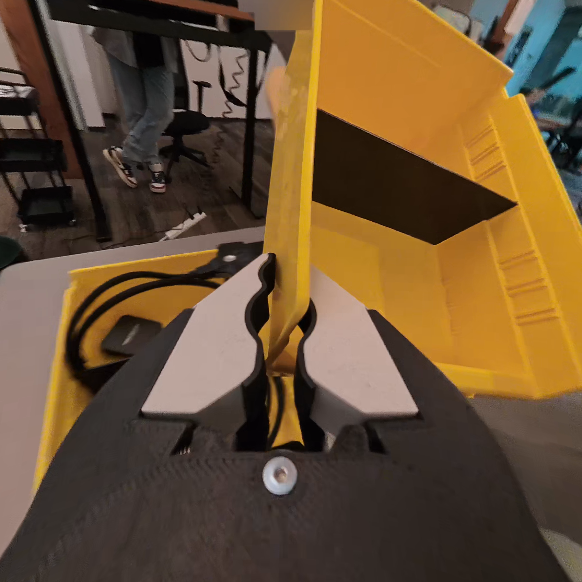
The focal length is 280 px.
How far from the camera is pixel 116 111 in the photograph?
338.6 cm

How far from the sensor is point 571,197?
3746 millimetres

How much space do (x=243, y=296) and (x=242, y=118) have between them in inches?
200.99

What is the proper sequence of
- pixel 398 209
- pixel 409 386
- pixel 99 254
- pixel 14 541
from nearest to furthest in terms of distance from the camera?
pixel 14 541 → pixel 409 386 → pixel 398 209 → pixel 99 254

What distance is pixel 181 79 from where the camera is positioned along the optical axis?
2.32 metres

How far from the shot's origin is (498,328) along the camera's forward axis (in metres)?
0.22

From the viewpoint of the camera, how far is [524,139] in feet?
0.77

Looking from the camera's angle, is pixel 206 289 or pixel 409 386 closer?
pixel 409 386

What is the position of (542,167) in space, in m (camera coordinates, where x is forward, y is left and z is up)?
(0.222, -0.197, 0.097)

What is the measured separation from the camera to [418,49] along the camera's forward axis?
0.787 ft

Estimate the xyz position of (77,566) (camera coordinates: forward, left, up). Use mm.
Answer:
(40, 31, -39)

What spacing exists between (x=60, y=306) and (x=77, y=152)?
155.4cm

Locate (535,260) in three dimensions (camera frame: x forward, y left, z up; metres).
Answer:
(0.211, -0.181, 0.023)

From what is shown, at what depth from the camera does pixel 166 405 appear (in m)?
0.06

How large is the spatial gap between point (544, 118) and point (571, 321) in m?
4.86

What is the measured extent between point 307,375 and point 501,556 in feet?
0.14

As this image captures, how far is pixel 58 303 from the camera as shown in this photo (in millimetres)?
421

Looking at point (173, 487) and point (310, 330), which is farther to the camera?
point (310, 330)

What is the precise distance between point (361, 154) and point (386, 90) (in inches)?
5.00

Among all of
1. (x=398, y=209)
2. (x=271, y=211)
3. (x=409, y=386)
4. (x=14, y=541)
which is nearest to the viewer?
(x=14, y=541)

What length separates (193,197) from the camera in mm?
2222

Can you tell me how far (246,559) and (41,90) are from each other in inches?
107.88

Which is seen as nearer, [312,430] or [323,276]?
[323,276]
